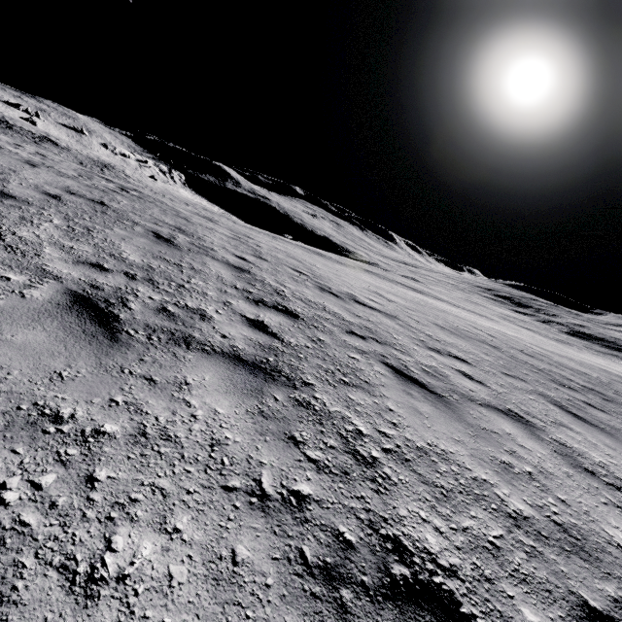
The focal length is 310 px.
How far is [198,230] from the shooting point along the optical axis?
9250mm

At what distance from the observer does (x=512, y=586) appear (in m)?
2.01

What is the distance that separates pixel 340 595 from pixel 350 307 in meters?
6.18

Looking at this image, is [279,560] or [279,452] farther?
[279,452]

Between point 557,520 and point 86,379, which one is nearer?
point 86,379

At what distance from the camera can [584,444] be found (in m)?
4.83

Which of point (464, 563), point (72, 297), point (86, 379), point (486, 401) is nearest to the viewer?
point (464, 563)

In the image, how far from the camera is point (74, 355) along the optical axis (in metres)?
2.46

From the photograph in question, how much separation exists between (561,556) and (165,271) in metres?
5.60

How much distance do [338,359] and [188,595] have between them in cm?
317

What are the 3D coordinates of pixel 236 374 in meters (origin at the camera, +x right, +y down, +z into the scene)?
(-0.73, 0.63, 3.07)

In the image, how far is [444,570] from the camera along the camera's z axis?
6.36ft

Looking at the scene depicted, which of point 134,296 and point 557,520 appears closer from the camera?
point 557,520

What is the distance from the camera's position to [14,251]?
12.1ft

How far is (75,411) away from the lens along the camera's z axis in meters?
2.00

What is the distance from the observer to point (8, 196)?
5434 mm

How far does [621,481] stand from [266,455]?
16.0ft

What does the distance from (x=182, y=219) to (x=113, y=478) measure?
9.83 metres

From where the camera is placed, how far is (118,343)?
2.81m

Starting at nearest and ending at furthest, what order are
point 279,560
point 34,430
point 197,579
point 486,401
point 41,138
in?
point 197,579, point 279,560, point 34,430, point 486,401, point 41,138

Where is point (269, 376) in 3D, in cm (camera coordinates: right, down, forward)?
(-43, 69, 326)

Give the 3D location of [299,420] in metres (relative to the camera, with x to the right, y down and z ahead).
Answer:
(-0.10, 0.98, 2.78)

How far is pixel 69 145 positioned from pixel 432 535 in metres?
74.9
